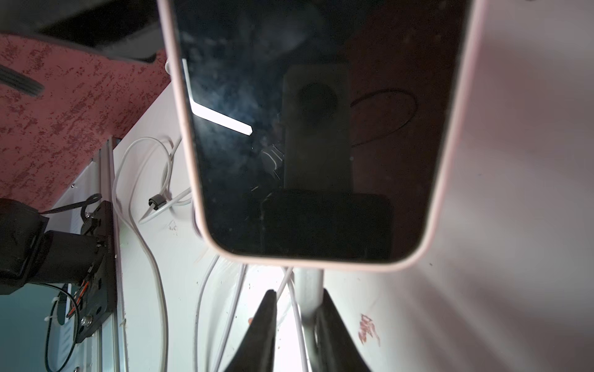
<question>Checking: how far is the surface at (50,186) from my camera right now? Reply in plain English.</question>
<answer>I'd estimate 516 mm.</answer>
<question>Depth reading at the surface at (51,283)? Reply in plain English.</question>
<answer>It's about 297 mm away.</answer>
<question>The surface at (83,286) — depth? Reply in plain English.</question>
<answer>Roughly 292 mm.</answer>
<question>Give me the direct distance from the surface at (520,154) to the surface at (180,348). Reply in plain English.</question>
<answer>Roughly 311 mm in a straight line.</answer>
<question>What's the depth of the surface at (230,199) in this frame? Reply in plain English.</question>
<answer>Estimated at 64 mm.</answer>
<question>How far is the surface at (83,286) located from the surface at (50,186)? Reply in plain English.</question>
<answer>approx 401 mm</answer>
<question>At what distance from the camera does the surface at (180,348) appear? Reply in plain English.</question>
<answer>Looks like 202 mm.</answer>
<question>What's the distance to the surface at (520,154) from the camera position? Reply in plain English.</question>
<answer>The surface at (520,154) sits about 134 mm away.</answer>
